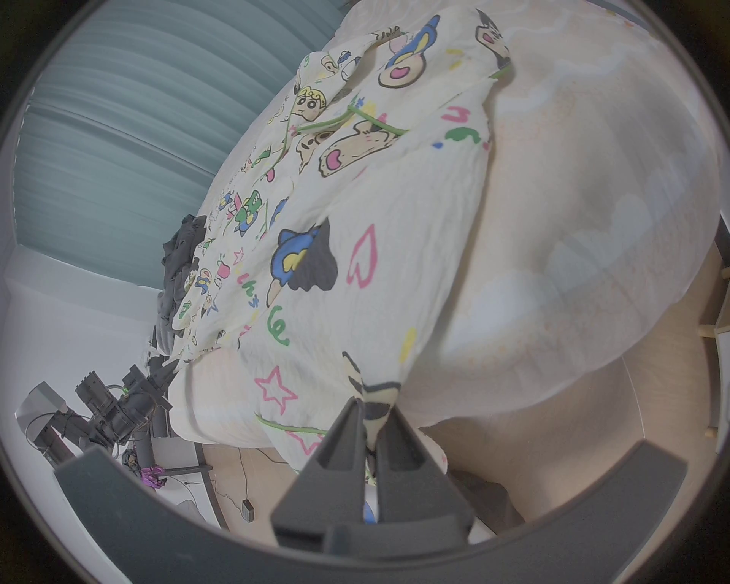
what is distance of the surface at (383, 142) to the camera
The surface at (383, 142) sits about 0.082 m away.

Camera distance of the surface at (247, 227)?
The camera is 0.181 m from the surface at (247, 227).

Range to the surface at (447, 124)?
Roughly 0.061 m.

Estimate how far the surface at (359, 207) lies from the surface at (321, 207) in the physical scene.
That's roughly 0.027 m.

